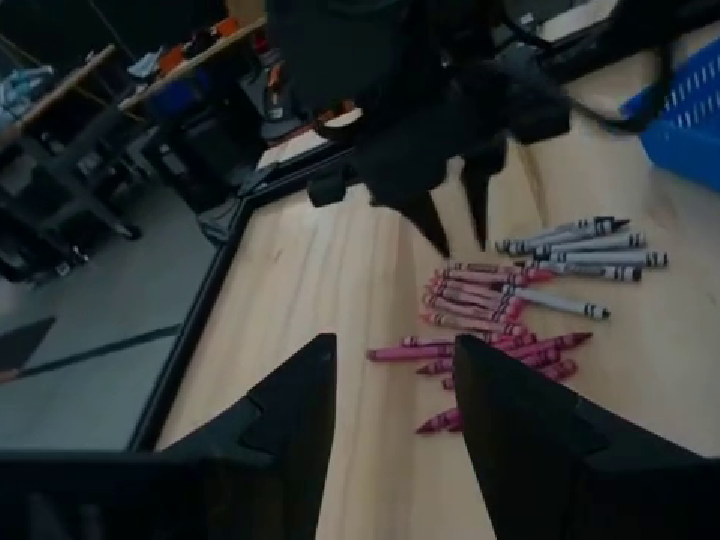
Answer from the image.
How far apart sideways are the gripper tips and the crayon at [620, 240], and in what direction? (Unit: cm) 18.3 centimetres to the right.
After going 10 centimetres forward, am I still short of the crayon at [620, 240]? Yes.
